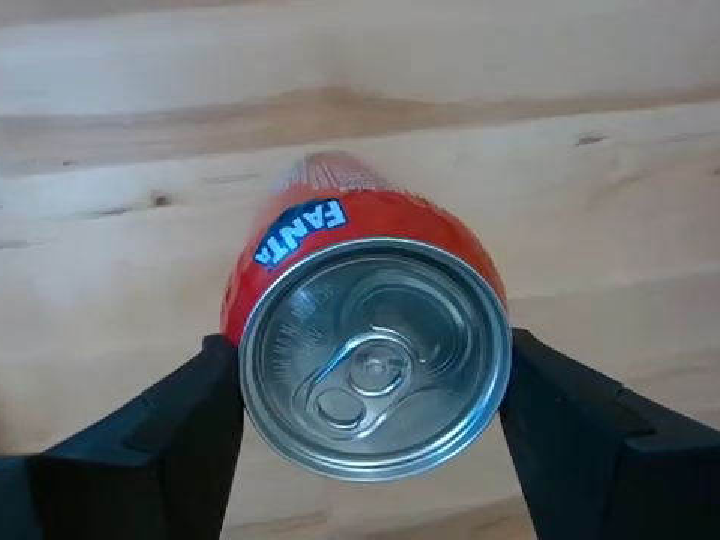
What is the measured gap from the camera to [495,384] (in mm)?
97

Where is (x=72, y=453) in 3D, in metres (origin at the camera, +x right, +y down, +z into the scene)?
(-0.035, 0.022, 0.056)

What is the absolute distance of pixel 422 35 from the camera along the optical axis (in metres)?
0.205

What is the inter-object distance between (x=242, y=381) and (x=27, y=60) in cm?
17.3

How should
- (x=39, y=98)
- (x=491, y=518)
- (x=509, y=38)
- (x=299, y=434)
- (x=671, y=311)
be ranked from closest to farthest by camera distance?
(x=299, y=434), (x=39, y=98), (x=509, y=38), (x=671, y=311), (x=491, y=518)

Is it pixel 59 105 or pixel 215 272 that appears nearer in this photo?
pixel 59 105

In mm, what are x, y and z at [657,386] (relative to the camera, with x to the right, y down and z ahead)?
(173, 68, 296)

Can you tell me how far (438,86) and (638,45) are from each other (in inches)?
3.58

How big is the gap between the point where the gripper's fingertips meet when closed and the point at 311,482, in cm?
19.8

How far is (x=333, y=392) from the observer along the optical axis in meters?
0.098

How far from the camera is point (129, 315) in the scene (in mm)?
224

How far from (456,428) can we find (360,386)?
22mm

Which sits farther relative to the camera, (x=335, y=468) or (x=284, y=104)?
(x=284, y=104)

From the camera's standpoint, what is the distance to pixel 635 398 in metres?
0.076

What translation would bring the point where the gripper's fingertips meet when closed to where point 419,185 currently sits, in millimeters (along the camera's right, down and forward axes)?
(26, -59, 118)

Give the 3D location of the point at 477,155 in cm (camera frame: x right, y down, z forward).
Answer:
(5.3, -5.2, 22.8)

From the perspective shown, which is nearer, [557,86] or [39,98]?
[39,98]

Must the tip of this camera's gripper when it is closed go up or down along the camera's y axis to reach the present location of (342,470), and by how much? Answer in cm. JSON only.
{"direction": "down", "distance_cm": 2.2}

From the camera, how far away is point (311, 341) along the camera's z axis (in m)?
0.094

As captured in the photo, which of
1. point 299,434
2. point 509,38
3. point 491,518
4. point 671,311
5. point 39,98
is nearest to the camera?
point 299,434

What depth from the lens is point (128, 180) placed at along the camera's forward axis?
0.203 metres

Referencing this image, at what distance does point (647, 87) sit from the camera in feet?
0.760

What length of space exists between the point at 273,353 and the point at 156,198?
143 mm

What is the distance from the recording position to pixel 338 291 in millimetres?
93

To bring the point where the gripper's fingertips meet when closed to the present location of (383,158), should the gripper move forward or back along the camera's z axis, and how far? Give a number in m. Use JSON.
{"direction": "forward", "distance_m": 0.110}

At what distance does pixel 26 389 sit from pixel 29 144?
12.1 cm

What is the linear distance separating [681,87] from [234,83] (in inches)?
7.97
